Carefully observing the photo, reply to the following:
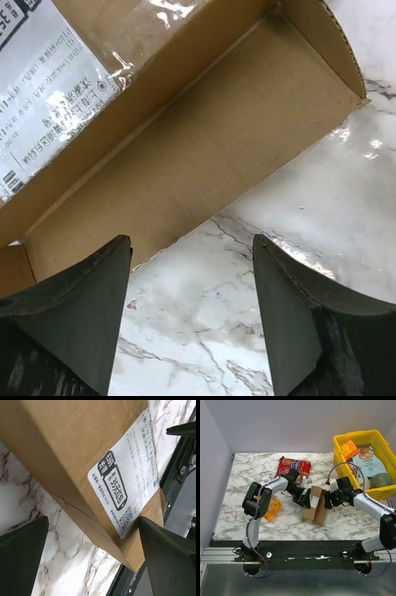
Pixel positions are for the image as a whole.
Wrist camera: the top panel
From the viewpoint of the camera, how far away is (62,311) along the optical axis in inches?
3.02

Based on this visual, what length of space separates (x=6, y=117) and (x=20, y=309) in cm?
9.4

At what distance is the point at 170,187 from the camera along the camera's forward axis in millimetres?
193

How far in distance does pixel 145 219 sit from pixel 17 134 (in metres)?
0.087

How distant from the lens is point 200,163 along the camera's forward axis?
0.187 meters

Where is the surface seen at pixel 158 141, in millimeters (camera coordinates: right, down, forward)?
(-23, -33, 191)

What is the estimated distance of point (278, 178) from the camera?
0.191 metres

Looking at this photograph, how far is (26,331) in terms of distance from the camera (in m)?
0.061

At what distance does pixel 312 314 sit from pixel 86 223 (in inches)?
6.75

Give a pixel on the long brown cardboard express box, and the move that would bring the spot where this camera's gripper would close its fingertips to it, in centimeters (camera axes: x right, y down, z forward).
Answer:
[144,41], offset (-1.6, -7.6, -3.3)

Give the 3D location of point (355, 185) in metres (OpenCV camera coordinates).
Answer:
(0.090, -0.007, 0.184)

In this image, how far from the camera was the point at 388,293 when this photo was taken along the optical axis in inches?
7.71

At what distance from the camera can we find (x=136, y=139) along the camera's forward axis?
0.194 m

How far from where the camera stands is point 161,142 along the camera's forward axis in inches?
7.50

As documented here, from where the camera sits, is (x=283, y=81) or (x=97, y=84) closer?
(x=97, y=84)

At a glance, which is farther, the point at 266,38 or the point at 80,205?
the point at 80,205

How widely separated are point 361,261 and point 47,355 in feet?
0.597

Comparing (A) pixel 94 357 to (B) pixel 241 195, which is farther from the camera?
(B) pixel 241 195
